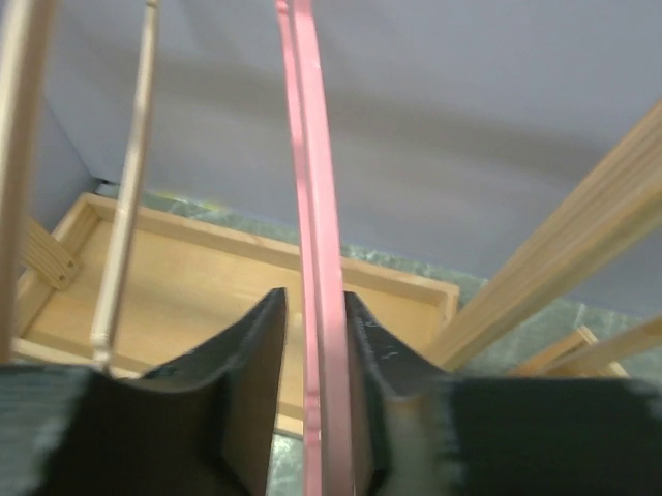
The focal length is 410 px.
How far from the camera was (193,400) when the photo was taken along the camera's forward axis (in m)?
0.052

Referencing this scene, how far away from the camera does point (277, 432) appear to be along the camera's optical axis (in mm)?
498

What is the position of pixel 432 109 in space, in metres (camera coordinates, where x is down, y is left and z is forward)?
(-0.146, -0.107, 0.416)

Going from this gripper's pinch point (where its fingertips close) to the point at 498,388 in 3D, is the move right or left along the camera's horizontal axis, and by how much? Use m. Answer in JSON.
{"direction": "right", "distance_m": 0.020}

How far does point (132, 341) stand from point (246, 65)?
385 millimetres

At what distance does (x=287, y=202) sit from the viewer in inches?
24.23

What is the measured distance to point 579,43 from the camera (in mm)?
328

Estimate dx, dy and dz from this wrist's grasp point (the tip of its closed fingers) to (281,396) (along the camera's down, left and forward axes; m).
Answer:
(0.170, 0.055, 0.370)

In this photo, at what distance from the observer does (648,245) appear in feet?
1.629

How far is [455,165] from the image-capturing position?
0.471 m

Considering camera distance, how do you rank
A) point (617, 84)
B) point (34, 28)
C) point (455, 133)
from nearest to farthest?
1. point (34, 28)
2. point (617, 84)
3. point (455, 133)

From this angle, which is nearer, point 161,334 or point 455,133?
point 455,133

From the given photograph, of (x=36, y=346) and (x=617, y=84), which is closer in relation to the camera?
(x=617, y=84)

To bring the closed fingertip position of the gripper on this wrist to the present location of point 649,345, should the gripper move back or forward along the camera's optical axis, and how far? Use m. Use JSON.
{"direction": "forward", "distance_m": 0.165}

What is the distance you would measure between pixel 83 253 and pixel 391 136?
1.579 ft

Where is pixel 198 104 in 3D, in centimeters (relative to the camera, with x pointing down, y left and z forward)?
(-18.1, 16.3, 49.9)

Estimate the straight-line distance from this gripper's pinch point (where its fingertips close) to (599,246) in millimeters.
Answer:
155

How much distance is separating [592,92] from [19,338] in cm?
67.8

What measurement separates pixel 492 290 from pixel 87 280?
0.548 meters

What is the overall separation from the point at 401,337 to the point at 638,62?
0.395m

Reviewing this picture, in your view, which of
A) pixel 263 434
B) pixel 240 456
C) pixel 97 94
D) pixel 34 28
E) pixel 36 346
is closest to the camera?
pixel 240 456

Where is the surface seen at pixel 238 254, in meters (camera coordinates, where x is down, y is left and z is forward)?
(0.006, 0.138, 0.615)

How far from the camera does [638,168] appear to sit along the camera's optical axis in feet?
0.583

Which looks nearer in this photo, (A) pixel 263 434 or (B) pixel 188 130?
(A) pixel 263 434

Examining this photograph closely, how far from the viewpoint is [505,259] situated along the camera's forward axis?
0.585m

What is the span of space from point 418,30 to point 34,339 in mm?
598

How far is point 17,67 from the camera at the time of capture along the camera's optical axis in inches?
5.14
